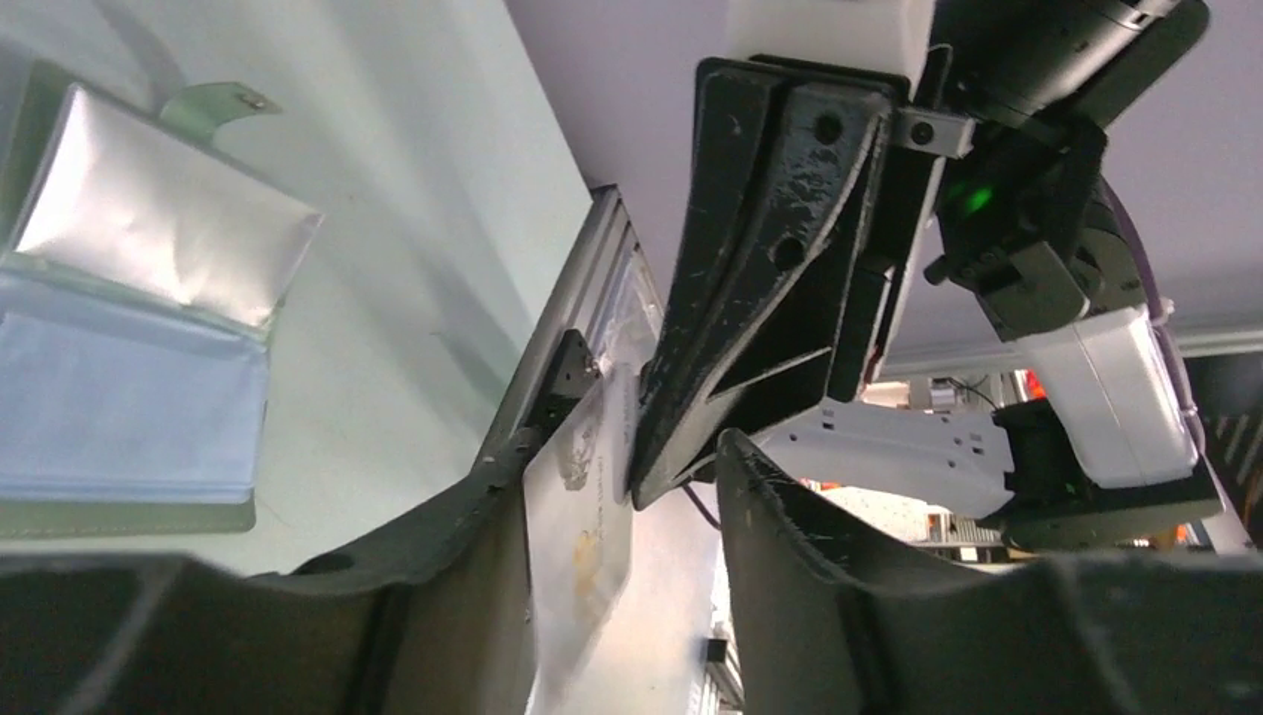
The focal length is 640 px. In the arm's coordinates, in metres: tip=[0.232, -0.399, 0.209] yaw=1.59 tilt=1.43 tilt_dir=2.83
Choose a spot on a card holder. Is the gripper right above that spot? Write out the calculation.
Card holder: pixel (134, 373)
Spot straight below the gripper: (589, 444)
Offset right in the picture ≈ -0.001 m
Offset up in the picture ≈ 0.043 m
Picture right, in the arm's axes = (cos(yaw), sin(yaw)) = (cos(1.59), sin(1.59)) = (-0.019, 1.000)
Picture up, in the arm's axes = (-sin(yaw), cos(yaw)) = (-1.000, -0.019)
Move = offset right × picture right + offset up × picture up = -0.001 × (-0.019, 1.000) + 0.043 × (-1.000, -0.019) = (-0.043, -0.002) m
Goal = tip + move = (0.232, -0.399) + (-0.043, -0.002) = (0.189, -0.401) m
Length of the move = √((-0.043)² + (-0.002)²) = 0.043 m
Lined up (within 0.02 m)? 0.043 ≥ 0.02, so no
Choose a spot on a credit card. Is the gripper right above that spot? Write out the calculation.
Credit card: pixel (581, 523)
Spot straight below the gripper: (589, 444)
Offset right in the picture ≈ 0.005 m
Offset up in the picture ≈ -0.018 m
Picture right, in the arm's axes = (cos(yaw), sin(yaw)) = (cos(1.59), sin(1.59)) = (-0.019, 1.000)
Picture up, in the arm's axes = (-sin(yaw), cos(yaw)) = (-1.000, -0.019)
Move = offset right × picture right + offset up × picture up = 0.005 × (-0.019, 1.000) + (-0.018) × (-1.000, -0.019) = (0.018, 0.005) m
Goal = tip + move = (0.232, -0.399) + (0.018, 0.005) = (0.250, -0.394) m
Length of the move = √(0.018² + 0.005²) = 0.019 m
Lined up (within 0.02 m)? 0.019 < 0.02, so yes
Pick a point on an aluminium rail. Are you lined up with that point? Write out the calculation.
Aluminium rail: pixel (574, 306)
Spot straight below the gripper: (589, 444)
Offset right in the picture ≈ 0.322 m (as if seen from straight overhead; perspective puts the point's pixel left of the landing spot)
Offset up in the picture ≈ 0.202 m
Picture right, in the arm's axes = (cos(yaw), sin(yaw)) = (cos(1.59), sin(1.59)) = (-0.019, 1.000)
Picture up, in the arm's axes = (-sin(yaw), cos(yaw)) = (-1.000, -0.019)
Move = offset right × picture right + offset up × picture up = 0.322 × (-0.019, 1.000) + 0.202 × (-1.000, -0.019) = (-0.208, 0.318) m
Goal = tip + move = (0.232, -0.399) + (-0.208, 0.318) = (0.024, -0.081) m
Length of the move = √((-0.208)² + 0.318²) = 0.380 m
Lined up (within 0.02 m)? 0.380 ≥ 0.02, so no
